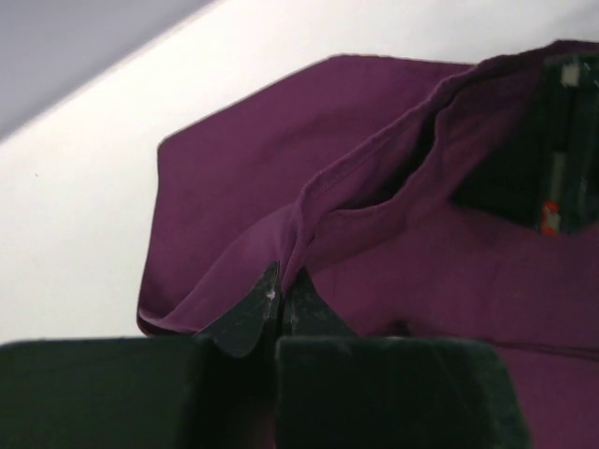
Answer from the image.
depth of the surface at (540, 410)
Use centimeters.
26.8cm
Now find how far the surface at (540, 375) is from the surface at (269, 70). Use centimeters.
33.6cm
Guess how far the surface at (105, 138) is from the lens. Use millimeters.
354mm
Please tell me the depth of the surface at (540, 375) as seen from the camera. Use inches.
10.7in
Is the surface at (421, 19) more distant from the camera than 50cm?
no
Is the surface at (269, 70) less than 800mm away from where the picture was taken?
yes
